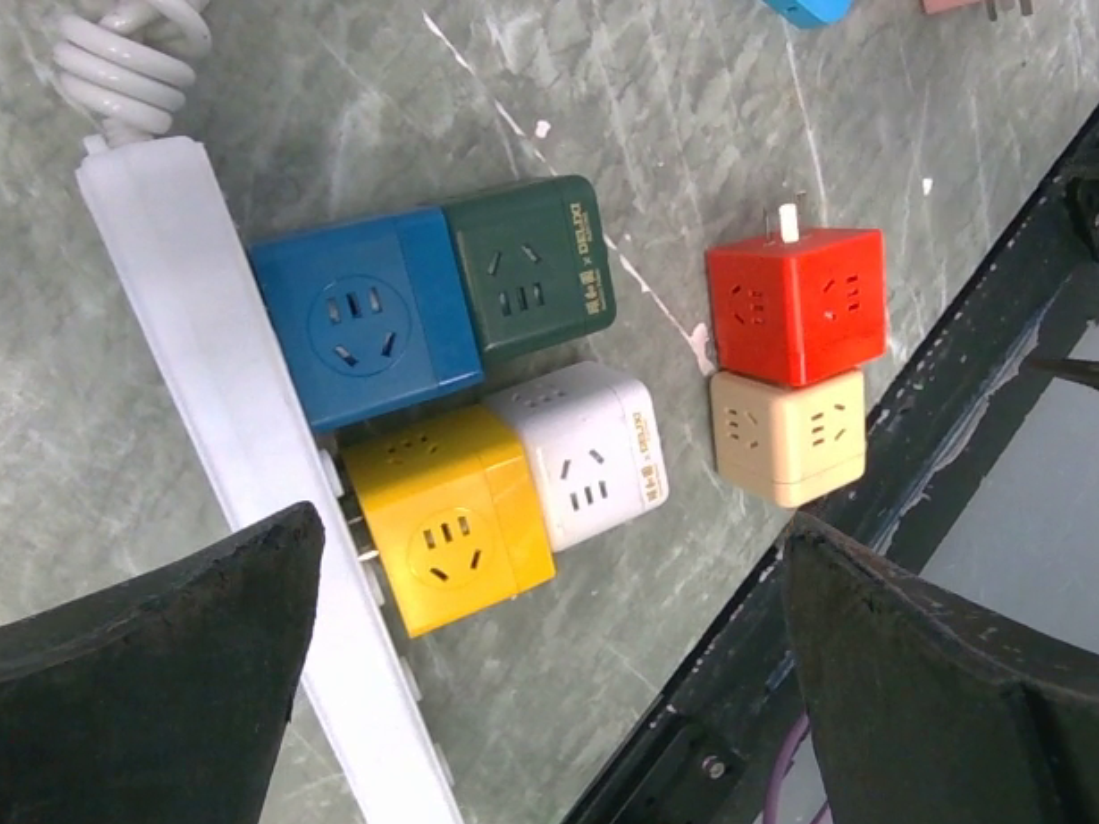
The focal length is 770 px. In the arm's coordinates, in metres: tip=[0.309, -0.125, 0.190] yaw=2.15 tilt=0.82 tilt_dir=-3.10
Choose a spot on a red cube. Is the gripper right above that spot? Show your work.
Red cube: pixel (799, 294)
Where the gripper would land: (393, 419)
Error right in the image ≈ 0.178 m
Error up in the image ≈ 0.039 m
Image right, in the arm's axes = (cos(yaw), sin(yaw)) = (cos(2.15), sin(2.15)) = (-0.547, 0.837)
Image up, in the arm's axes = (-sin(yaw), cos(yaw)) = (-0.837, -0.547)
Move = error right × image right + error up × image up = 0.178 × (-0.547, 0.837) + 0.039 × (-0.837, -0.547) = (-0.130, 0.128) m
Target = tip + move = (0.309, -0.125) + (-0.130, 0.128) = (0.179, 0.003) m
Distance to move = √((-0.130)² + 0.128²) = 0.182 m
Lined up (within 0.02 m)? 0.182 ≥ 0.02, so no
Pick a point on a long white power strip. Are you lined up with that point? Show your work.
Long white power strip: pixel (152, 192)
Where the gripper would land: (393, 419)
Error right in the image ≈ -0.062 m
Error up in the image ≈ 0.066 m
Image right, in the arm's axes = (cos(yaw), sin(yaw)) = (cos(2.15), sin(2.15)) = (-0.547, 0.837)
Image up, in the arm's axes = (-sin(yaw), cos(yaw)) = (-0.837, -0.547)
Move = error right × image right + error up × image up = -0.062 × (-0.547, 0.837) + 0.066 × (-0.837, -0.547) = (-0.021, -0.088) m
Target = tip + move = (0.309, -0.125) + (-0.021, -0.088) = (0.288, -0.213) m
Distance to move = √((-0.021)² + (-0.088)²) = 0.090 m
Lined up (within 0.02 m)? 0.090 ≥ 0.02, so no
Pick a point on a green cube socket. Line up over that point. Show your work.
Green cube socket: pixel (526, 227)
Where the gripper would land: (393, 419)
Error right in the image ≈ 0.049 m
Error up in the image ≈ 0.062 m
Image right, in the arm's axes = (cos(yaw), sin(yaw)) = (cos(2.15), sin(2.15)) = (-0.547, 0.837)
Image up, in the arm's axes = (-sin(yaw), cos(yaw)) = (-0.837, -0.547)
Move = error right × image right + error up × image up = 0.049 × (-0.547, 0.837) + 0.062 × (-0.837, -0.547) = (-0.079, 0.007) m
Target = tip + move = (0.309, -0.125) + (-0.079, 0.007) = (0.230, -0.118) m
Distance to move = √((-0.079)² + 0.007²) = 0.079 m
Lined up before moving (within 0.02 m)? 0.079 ≥ 0.02, so no
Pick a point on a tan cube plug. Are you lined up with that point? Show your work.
Tan cube plug: pixel (788, 433)
Where the gripper would land: (393, 419)
Error right in the image ≈ 0.185 m
Error up in the image ≈ -0.024 m
Image right, in the arm's axes = (cos(yaw), sin(yaw)) = (cos(2.15), sin(2.15)) = (-0.547, 0.837)
Image up, in the arm's axes = (-sin(yaw), cos(yaw)) = (-0.837, -0.547)
Move = error right × image right + error up × image up = 0.185 × (-0.547, 0.837) + (-0.024) × (-0.837, -0.547) = (-0.081, 0.168) m
Target = tip + move = (0.309, -0.125) + (-0.081, 0.168) = (0.228, 0.043) m
Distance to move = √((-0.081)² + 0.168²) = 0.187 m
Lined up (within 0.02 m)? 0.187 ≥ 0.02, so no
